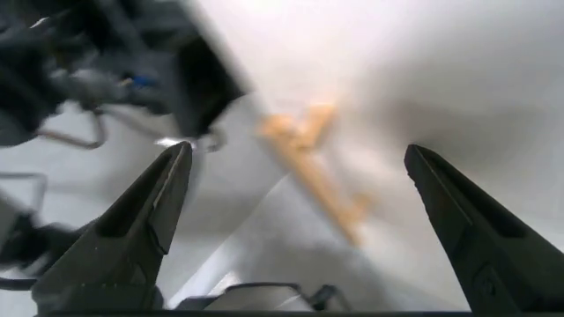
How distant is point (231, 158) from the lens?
0.784 meters

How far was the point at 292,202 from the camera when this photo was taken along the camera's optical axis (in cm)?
87.4

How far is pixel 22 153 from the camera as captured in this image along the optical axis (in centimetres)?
48.5

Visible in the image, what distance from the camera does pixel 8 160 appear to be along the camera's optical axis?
477 millimetres

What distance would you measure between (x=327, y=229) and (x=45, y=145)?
2.143 feet

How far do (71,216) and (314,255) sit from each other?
57.2 cm

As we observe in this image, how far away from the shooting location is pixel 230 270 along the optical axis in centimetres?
86.2

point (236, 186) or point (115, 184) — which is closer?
point (115, 184)

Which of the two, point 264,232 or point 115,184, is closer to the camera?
point 115,184

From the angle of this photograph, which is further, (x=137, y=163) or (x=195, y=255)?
(x=195, y=255)

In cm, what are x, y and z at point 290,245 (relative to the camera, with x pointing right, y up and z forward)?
(2.3, -25.0, 81.5)

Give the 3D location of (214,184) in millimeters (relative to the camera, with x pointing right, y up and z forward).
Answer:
(-190, -77, 807)

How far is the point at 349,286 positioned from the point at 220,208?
41.5 cm

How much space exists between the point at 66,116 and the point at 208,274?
0.599 meters

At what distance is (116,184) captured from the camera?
0.616 metres

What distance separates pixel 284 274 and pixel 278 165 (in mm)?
323

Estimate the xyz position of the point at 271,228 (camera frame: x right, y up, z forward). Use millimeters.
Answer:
(-31, -215, 866)

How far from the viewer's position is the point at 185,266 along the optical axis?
0.874 meters

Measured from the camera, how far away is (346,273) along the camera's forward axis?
71.3 centimetres

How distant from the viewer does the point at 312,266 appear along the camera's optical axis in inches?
29.89

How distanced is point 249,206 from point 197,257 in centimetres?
22.4
